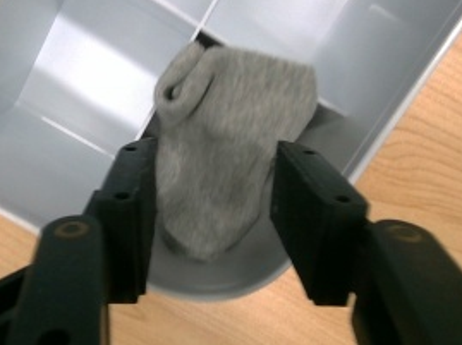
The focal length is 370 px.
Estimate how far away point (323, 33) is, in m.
0.18
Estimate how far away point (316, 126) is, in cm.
14.7
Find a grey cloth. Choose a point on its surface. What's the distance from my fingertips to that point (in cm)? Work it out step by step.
Where the fingertips would meet: pixel (214, 186), depth ≈ 11.2 cm
Grey cloth: pixel (234, 93), depth ≈ 12.2 cm
Ahead = object depth - fingertip depth = 12.2 - 11.2 = 1.0 cm
Right of the fingertips ≈ 0.8 cm
Down from the fingertips ≈ -3.0 cm
Total distance = √(ahead² + right² + down²) = √(1.0² + 0.8² + (-3.0)²) = 3.3 cm
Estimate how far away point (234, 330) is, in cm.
21.4
